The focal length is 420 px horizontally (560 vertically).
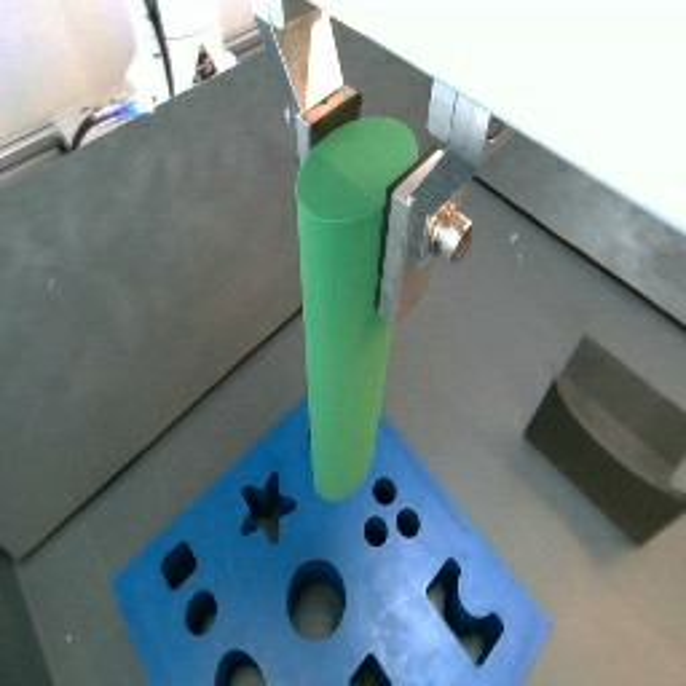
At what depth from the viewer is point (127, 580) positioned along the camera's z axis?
1.025 ft

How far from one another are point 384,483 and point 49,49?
0.667 meters

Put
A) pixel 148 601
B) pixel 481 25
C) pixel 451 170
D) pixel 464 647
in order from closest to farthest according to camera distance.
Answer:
pixel 481 25 → pixel 451 170 → pixel 148 601 → pixel 464 647

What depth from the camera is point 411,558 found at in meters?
0.322

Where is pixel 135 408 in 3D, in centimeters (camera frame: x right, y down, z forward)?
(-19.4, 4.6, 40.6)

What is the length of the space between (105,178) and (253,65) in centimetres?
18.5

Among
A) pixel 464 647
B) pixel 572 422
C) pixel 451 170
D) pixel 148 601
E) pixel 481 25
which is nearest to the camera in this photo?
pixel 481 25

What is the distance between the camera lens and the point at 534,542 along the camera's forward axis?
1.243 ft

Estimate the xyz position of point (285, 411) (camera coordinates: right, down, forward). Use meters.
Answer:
(-0.052, 0.052, 0.443)

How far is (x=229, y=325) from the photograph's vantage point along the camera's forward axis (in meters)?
0.455

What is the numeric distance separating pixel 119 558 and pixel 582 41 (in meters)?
0.421

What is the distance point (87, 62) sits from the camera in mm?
647

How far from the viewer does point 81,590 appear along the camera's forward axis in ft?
1.168

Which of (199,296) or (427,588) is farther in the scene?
(199,296)

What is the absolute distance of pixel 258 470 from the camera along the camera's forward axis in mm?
356

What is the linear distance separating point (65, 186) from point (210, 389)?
195 millimetres

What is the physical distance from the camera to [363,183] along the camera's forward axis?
121 millimetres

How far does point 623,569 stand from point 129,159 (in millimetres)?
531

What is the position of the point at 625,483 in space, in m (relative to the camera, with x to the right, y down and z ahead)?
(0.251, 0.089, 0.358)

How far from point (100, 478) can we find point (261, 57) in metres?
0.371

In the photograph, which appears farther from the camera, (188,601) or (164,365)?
(164,365)

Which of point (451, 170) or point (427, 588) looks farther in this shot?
point (427, 588)

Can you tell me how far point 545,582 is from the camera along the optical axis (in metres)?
0.362
